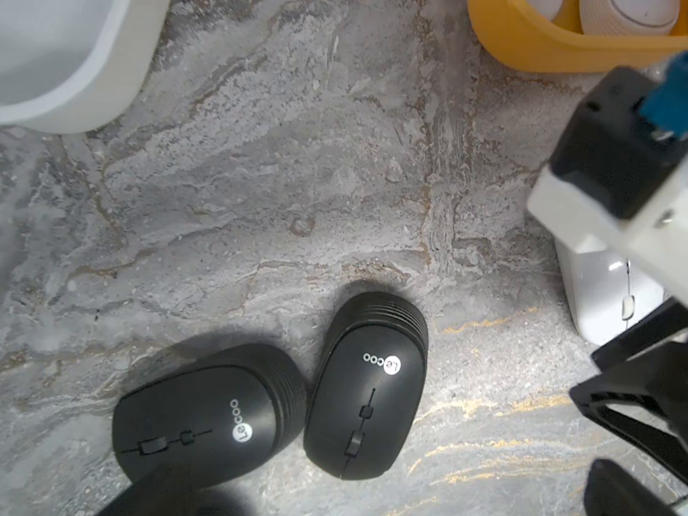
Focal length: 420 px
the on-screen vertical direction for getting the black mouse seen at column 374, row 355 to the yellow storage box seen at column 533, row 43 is up
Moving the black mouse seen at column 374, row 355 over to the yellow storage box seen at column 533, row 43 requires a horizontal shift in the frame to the right.
